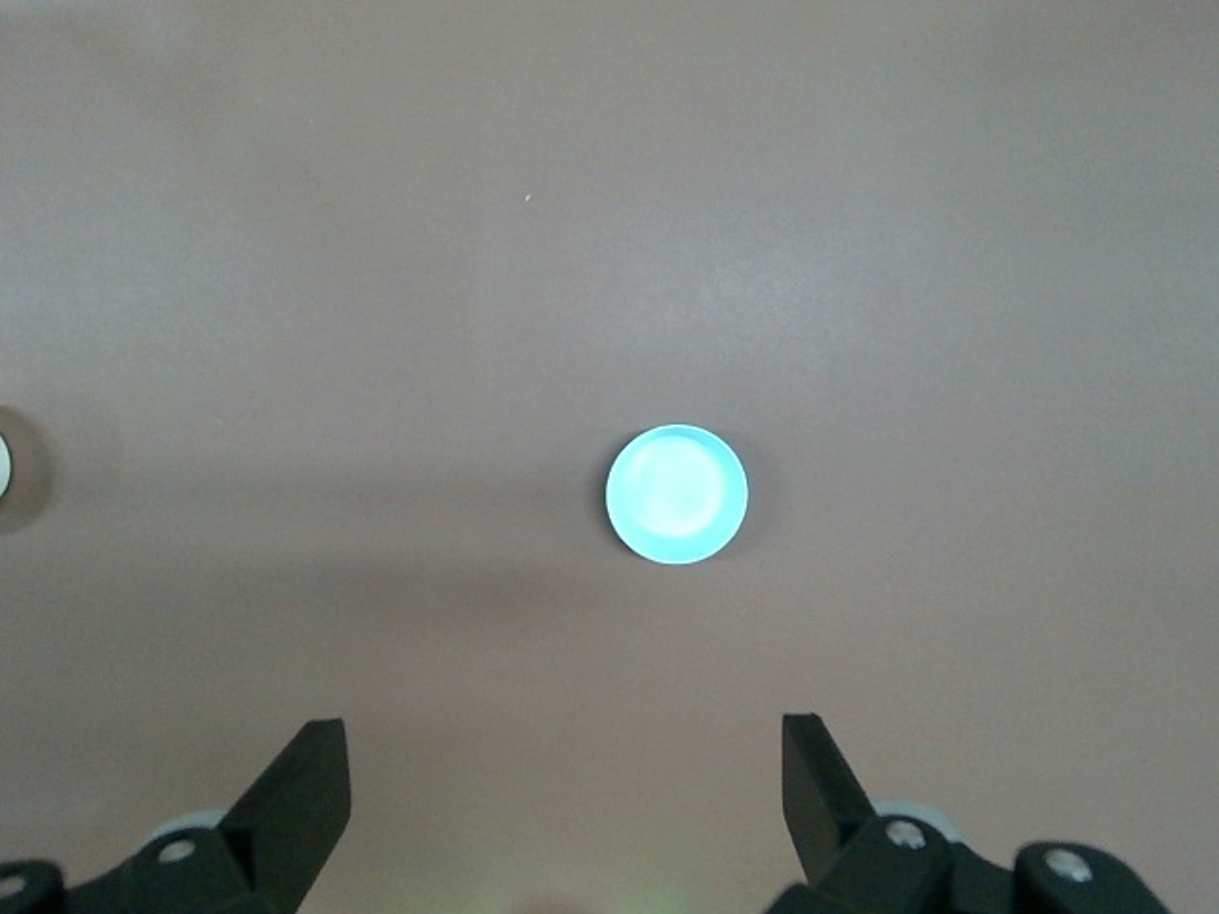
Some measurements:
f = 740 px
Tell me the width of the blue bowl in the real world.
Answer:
~0.125 m
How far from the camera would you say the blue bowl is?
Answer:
~0.655 m
